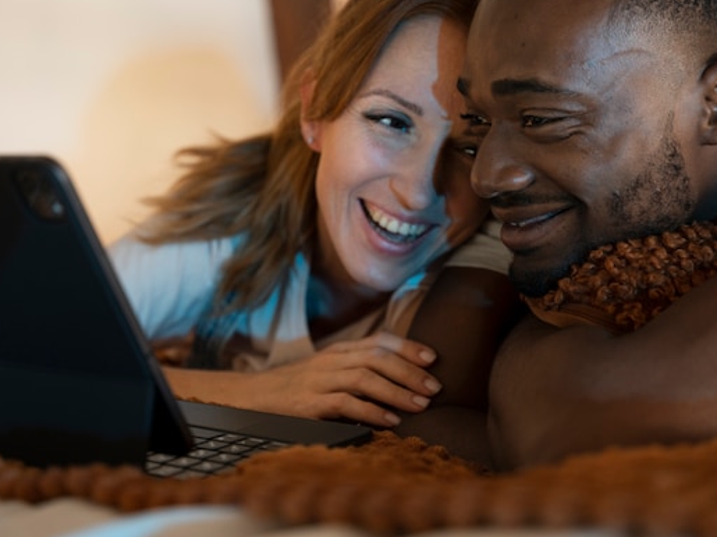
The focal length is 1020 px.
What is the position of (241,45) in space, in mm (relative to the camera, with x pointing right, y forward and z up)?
(-283, 2481, 541)

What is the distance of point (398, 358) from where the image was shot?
119 cm

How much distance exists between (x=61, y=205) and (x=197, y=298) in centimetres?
90

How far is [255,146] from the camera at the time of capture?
5.68 ft

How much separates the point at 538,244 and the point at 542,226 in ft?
0.06

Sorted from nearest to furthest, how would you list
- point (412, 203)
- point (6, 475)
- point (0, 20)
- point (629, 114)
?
1. point (6, 475)
2. point (629, 114)
3. point (412, 203)
4. point (0, 20)

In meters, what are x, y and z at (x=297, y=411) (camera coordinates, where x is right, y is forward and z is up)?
(-0.07, 1.22, -0.17)

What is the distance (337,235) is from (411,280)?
4.8 inches

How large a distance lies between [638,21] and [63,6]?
4.99 feet

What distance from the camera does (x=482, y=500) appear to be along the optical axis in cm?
59

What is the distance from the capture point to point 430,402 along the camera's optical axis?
1.15 m

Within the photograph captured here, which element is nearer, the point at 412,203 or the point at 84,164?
the point at 412,203

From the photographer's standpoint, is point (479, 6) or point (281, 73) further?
point (281, 73)

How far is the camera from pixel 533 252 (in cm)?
102

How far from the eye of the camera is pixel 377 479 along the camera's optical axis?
2.27ft

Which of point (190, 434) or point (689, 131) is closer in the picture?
point (190, 434)

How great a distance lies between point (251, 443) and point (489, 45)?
0.45 m

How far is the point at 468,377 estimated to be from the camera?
1149 millimetres

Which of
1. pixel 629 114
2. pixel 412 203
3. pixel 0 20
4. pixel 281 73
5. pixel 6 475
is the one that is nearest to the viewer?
pixel 6 475

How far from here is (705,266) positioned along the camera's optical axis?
3.06 feet

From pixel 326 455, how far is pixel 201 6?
178 centimetres

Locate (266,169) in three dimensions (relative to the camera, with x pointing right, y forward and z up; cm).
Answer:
(-15, 171, 17)

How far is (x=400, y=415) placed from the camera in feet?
3.75
